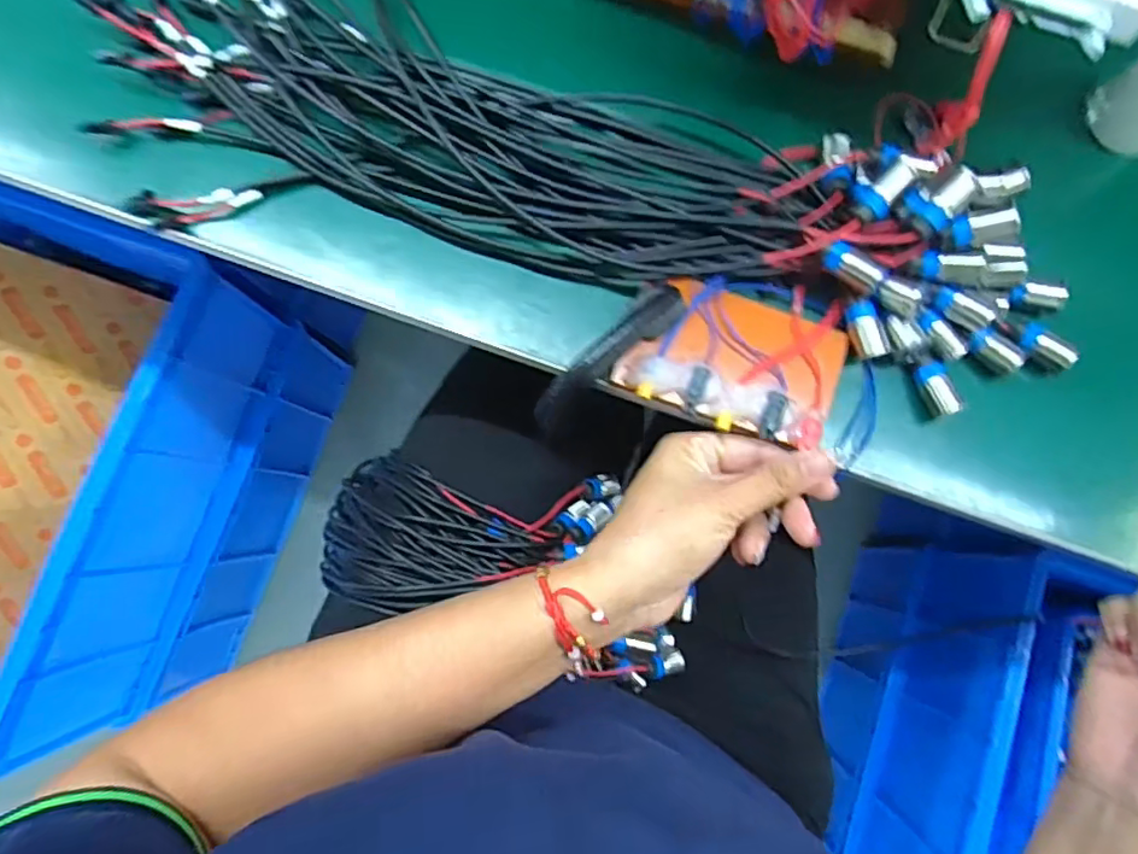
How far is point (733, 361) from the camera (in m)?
0.359
